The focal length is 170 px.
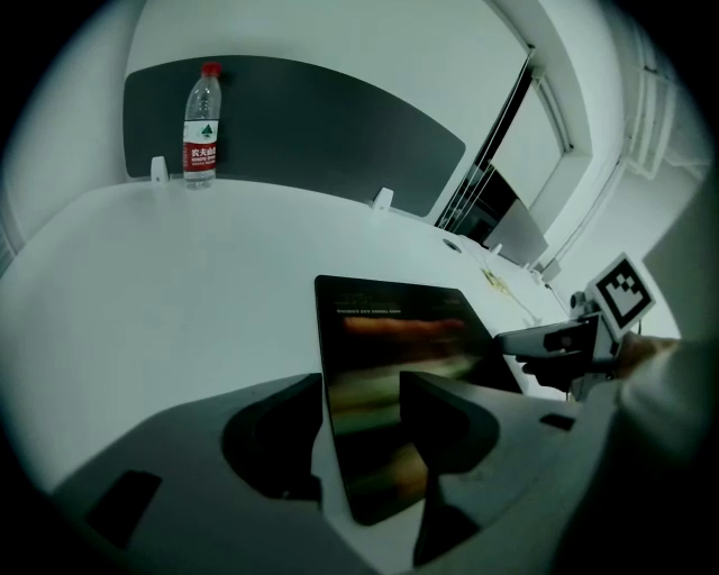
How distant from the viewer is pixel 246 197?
0.244 m

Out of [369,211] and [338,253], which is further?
[369,211]

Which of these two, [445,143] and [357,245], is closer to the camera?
[357,245]

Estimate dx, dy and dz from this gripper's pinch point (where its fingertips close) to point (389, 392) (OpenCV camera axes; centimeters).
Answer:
(1.4, 2.8, 0.7)

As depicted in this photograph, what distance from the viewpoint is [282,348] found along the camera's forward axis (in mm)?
115

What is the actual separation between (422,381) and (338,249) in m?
0.190

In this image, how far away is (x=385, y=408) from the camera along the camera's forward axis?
0.105 m

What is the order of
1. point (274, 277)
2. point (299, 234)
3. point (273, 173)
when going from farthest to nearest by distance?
point (273, 173)
point (299, 234)
point (274, 277)

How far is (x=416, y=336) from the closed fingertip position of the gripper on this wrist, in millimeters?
72

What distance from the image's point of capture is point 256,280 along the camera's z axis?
14.5 centimetres

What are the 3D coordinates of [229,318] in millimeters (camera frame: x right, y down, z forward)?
(-103, 25, 112)

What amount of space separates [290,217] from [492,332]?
370 mm

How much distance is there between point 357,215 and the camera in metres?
0.337

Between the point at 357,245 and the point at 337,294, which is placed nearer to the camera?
the point at 337,294

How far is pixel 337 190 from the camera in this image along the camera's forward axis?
363mm

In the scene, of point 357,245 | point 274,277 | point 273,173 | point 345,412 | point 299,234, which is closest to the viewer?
point 345,412

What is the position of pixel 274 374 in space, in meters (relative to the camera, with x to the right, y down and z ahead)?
(-0.059, 0.060, 0.101)

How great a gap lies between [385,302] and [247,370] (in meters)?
0.141

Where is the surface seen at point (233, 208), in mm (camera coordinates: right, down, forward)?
(-196, -121, 209)

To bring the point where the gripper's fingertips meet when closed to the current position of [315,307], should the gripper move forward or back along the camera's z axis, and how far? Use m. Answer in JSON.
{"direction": "forward", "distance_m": 0.041}

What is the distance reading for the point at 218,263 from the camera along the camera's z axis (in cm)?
13.9

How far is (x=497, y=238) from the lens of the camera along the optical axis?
603 mm

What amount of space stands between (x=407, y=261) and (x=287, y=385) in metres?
0.250

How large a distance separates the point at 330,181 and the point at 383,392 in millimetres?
402

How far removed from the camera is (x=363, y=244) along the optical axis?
259 mm

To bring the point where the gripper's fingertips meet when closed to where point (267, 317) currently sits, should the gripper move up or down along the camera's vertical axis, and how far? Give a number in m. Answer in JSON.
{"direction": "up", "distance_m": 0.029}

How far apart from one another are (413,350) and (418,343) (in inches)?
0.47
